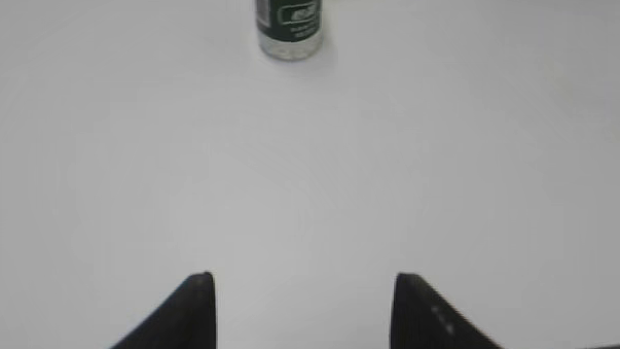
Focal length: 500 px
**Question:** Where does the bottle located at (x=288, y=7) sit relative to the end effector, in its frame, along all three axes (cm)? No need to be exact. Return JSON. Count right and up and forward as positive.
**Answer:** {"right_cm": -1, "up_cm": 5, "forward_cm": 33}

